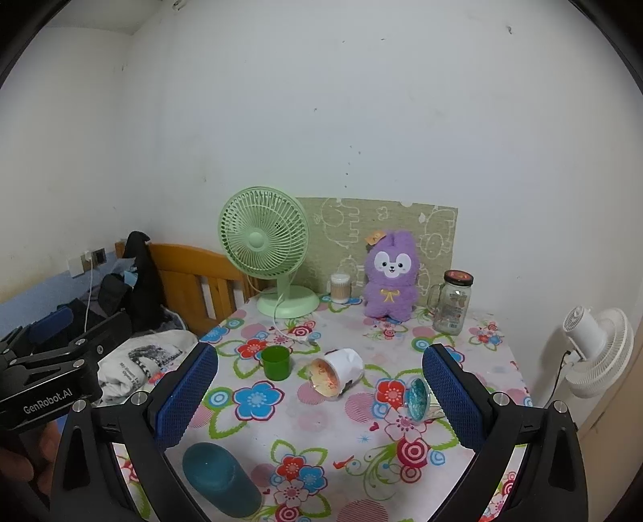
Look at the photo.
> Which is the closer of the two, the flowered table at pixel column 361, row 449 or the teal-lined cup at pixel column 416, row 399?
The flowered table.
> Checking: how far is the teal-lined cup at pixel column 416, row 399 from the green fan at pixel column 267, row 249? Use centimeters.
Roughly 41.1 cm.
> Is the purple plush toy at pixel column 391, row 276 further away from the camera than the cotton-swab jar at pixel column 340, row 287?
Nope.
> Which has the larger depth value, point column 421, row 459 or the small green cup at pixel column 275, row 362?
The small green cup at pixel column 275, row 362.
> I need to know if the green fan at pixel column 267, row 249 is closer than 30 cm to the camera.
Nope.
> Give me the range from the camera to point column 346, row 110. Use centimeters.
Roughly 55.1 cm.
